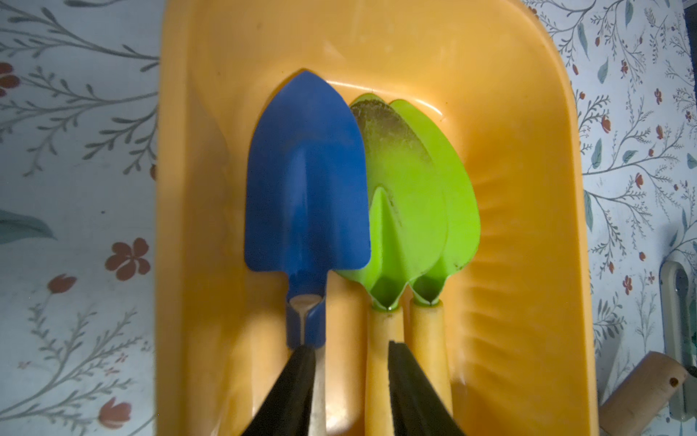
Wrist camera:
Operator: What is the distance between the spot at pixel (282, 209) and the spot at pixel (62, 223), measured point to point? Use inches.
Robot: 3.4 inches
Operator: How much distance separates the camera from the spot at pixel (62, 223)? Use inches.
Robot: 3.9 inches
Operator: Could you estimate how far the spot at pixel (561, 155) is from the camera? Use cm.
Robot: 12.0 centimetres
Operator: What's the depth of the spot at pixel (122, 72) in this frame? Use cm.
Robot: 10.9 centimetres
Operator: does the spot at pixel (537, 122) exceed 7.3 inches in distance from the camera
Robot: No
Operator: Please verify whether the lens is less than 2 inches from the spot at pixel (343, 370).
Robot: No
